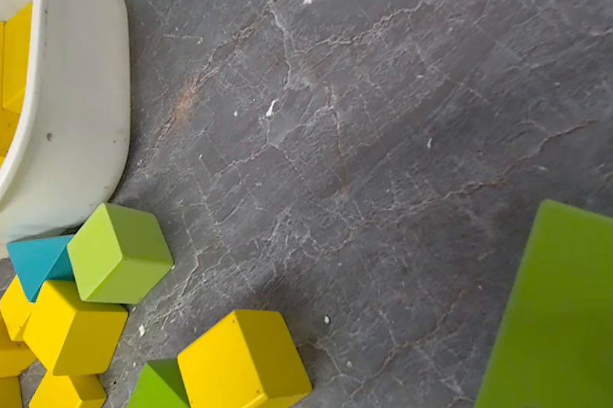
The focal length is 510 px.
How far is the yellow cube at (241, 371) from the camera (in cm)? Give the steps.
Physical span ≈ 4.0 cm
Edges: (187, 395), (296, 348)
Apparent span = sqrt((296 - 187)^2 + (395 - 348)^2) = 119 px
Distance = focal length * physical span / apparent span = 510 * 4.0 / 119 = 17.1 cm
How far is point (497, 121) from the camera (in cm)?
16.6
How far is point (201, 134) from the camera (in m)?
0.242
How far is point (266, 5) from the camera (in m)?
0.236
